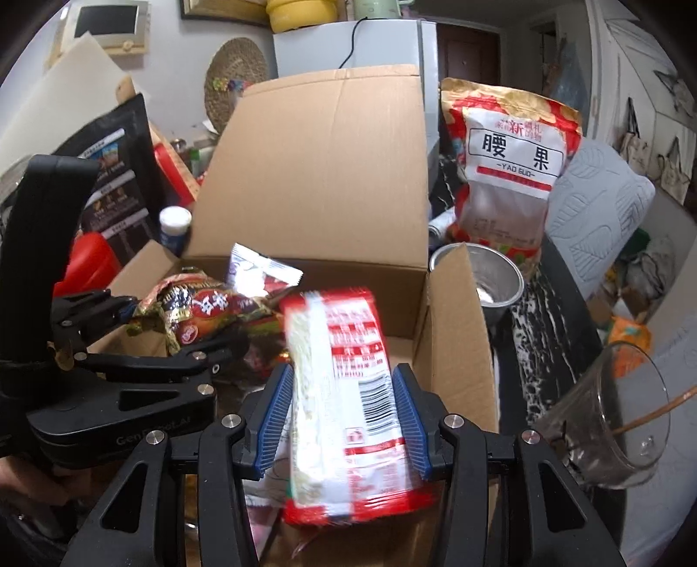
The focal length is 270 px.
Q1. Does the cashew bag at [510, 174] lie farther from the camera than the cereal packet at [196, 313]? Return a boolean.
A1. True

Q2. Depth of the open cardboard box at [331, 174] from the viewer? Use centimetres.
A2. 21.5 centimetres.

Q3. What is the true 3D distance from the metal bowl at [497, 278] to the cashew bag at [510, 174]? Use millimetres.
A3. 116 millimetres.

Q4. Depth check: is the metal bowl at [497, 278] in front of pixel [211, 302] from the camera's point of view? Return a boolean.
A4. False

